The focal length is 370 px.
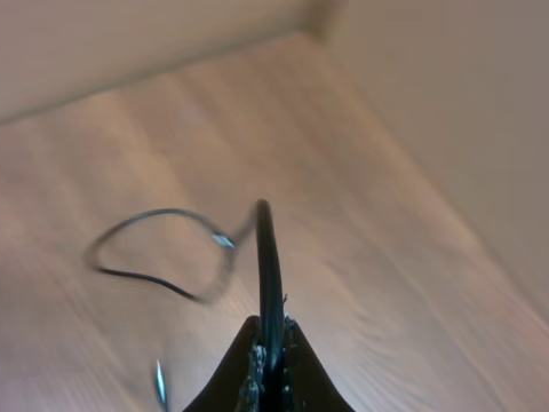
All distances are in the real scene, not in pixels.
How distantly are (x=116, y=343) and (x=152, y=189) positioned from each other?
197 mm

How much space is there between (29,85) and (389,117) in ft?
1.78

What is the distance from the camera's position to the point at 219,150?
552mm

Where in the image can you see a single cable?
[265, 269]

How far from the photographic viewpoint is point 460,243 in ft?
1.95

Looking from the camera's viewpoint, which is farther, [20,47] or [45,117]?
[45,117]

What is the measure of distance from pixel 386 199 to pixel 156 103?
15.17 inches

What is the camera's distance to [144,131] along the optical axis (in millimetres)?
535

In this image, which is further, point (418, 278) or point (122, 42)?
point (418, 278)

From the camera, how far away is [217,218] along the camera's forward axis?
506mm

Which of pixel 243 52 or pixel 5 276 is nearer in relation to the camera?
pixel 5 276

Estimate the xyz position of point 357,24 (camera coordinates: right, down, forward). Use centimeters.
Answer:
(13.9, -30.3, 61.9)

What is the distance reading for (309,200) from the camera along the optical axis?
0.56 metres

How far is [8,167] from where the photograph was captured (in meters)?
0.46

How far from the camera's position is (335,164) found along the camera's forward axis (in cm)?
59.8

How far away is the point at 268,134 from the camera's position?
58.8 cm

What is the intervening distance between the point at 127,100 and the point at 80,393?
1.274 ft

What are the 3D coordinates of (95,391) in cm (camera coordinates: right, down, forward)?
(-18.8, 19.6, 38.9)
